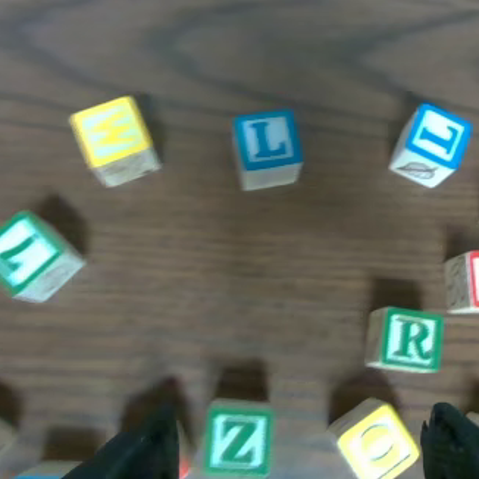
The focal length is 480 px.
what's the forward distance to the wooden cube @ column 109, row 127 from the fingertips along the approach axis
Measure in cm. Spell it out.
seventeen centimetres
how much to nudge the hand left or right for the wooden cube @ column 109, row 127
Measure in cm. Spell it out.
left: nine centimetres
